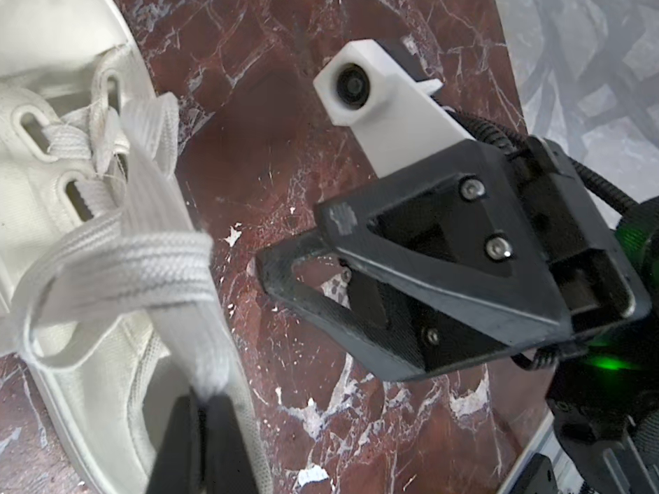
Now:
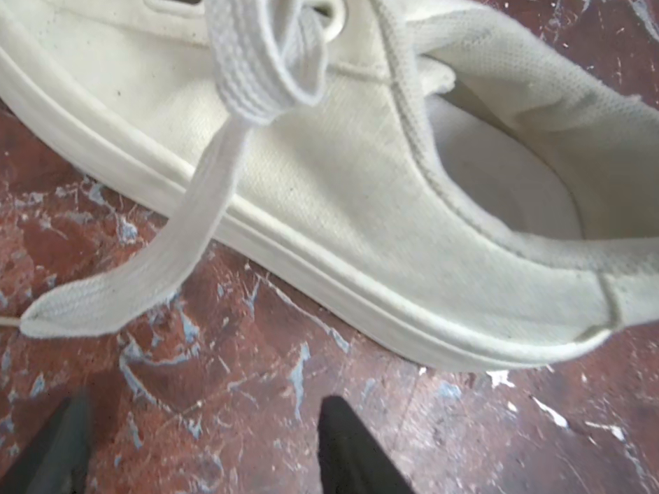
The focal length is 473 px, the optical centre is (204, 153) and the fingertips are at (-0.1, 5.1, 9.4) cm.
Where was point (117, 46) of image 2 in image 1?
[22, 194]
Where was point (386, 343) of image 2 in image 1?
[69, 457]
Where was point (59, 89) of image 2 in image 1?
out of view
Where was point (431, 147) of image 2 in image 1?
[139, 402]
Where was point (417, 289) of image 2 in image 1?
[96, 452]
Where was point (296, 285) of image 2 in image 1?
[40, 392]
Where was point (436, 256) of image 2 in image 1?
[112, 448]
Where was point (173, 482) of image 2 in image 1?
out of view
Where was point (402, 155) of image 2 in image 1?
[123, 397]
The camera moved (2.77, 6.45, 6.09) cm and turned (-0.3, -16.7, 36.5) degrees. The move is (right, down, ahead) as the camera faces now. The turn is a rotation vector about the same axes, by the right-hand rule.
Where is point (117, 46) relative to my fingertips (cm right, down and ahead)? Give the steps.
Match in image 1: (22, 194)
Lens distortion: small
Corrected for the turn = (22, 194) rotated by (0.3, 16.7, -36.5) degrees = (214, 243)
Shift in y = 243 - 46 = 197 px
Pixels from centre = 243 - 153 = 90 px
Depth = (focal length * move down - pixels from centre * move ahead) / shift = (473 * 6.45 - 90 * 6.09) / 197 = (3050.85 - 548.1) / 197 = 2502.75 / 197 = 12.7 cm
Right of the camera: about -2.3 cm
Down from the camera: about -2.7 cm
Offset = (right, down, depth) - fingertips = (-2.3, -2.7, 12.7) - (-0.1, 5.1, 9.4) = (-2.2, -7.8, 3.3) cm
If I closed now, would that point be between the fingertips? no
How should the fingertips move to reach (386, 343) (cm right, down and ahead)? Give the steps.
Match in image 1: (69, 457)
Lens distortion: small, but non-square pixels can throw off triangulation
Estimated depth: about 15.7 cm
Right of the camera: about 6.1 cm
Down from the camera: about 5.9 cm
Offset = (right, down, depth) - fingertips = (6.1, 5.9, 15.7) - (-0.1, 5.1, 9.4) = (6.2, 0.8, 6.3) cm
If I closed now, would that point be between the fingertips? no
